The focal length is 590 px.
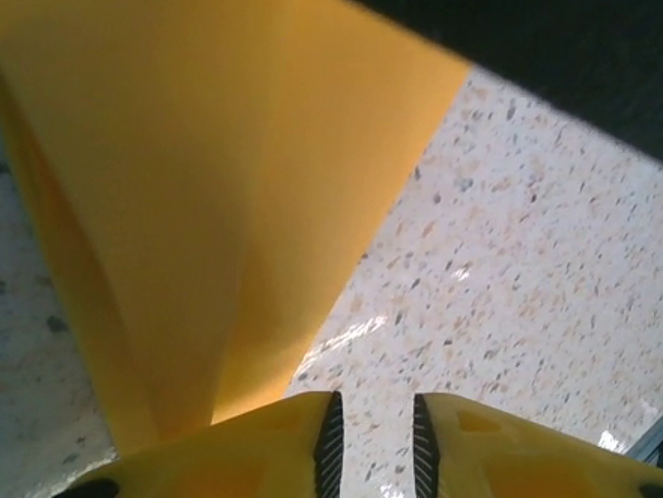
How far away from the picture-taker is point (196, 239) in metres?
0.088

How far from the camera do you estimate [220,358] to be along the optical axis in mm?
100

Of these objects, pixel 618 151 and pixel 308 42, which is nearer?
pixel 308 42

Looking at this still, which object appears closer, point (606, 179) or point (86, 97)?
point (86, 97)

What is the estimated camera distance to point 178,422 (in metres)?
0.099

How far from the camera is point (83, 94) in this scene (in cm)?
7.0

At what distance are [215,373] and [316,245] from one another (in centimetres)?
2.7

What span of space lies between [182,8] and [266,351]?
59 mm

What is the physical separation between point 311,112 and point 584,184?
9.4cm

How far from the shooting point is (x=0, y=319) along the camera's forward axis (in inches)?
3.03

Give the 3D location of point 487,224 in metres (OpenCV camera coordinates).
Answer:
(0.036, -0.006, 0.133)

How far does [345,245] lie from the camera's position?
0.353ft

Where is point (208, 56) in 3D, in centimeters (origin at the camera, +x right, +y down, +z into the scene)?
(-1.6, -2.6, 7.7)

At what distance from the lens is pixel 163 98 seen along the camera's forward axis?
7.6 centimetres

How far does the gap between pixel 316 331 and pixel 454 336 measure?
4.5cm

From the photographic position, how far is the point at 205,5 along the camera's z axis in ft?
0.242

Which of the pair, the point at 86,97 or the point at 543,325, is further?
the point at 543,325
